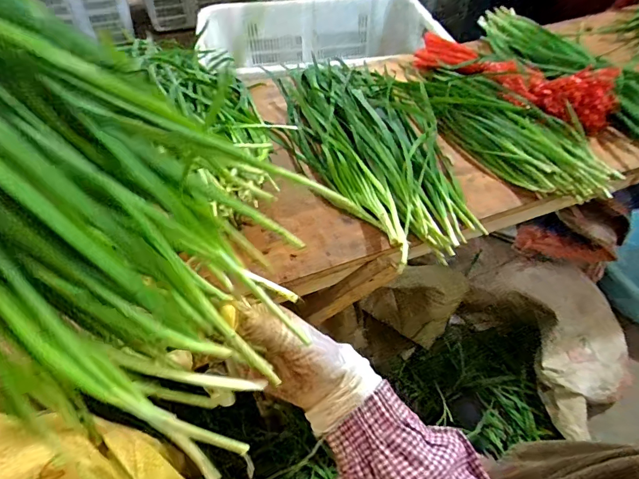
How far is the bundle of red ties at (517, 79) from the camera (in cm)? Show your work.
Edges: (413, 63), (617, 102)
Physical size ~ 34.0 cm
Size in pixels = sqrt((617 - 413)**2 + (102 - 63)**2) = 208 px
Focal length ~ 420 px
Distance from the camera = focal length * physical size / size in pixels = 420 * 34.0 / 208 = 68.7 cm
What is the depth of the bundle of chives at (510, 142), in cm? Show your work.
Edges: (423, 79), (621, 178)
Physical size ~ 33.2 cm
Size in pixels = sqrt((621 - 423)**2 + (178 - 79)**2) = 221 px
Distance from the camera = focal length * physical size / size in pixels = 420 * 33.2 / 221 = 63.1 cm
